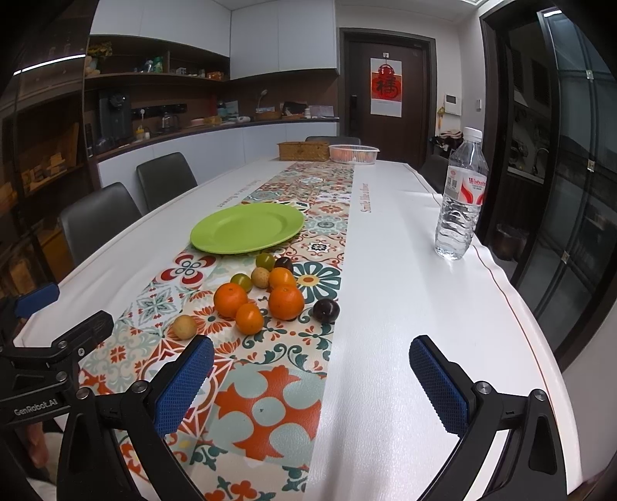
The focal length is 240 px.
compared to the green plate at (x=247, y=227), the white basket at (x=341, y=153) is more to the right in this shot.
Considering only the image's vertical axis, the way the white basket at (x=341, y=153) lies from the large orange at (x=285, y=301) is up.
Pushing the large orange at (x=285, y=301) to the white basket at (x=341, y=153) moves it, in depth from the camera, farther
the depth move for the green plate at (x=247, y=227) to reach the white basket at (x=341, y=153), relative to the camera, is farther
